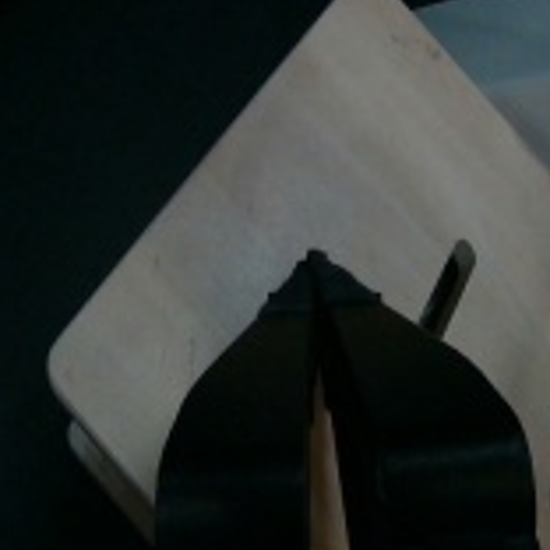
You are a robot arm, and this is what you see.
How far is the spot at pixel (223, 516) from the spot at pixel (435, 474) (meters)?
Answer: about 0.03 metres
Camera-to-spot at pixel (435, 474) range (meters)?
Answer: about 0.07 metres
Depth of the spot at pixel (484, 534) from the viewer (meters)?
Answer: about 0.07 metres
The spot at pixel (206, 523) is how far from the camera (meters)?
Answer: about 0.07 metres
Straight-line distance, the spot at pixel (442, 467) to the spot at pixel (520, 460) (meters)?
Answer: about 0.01 metres
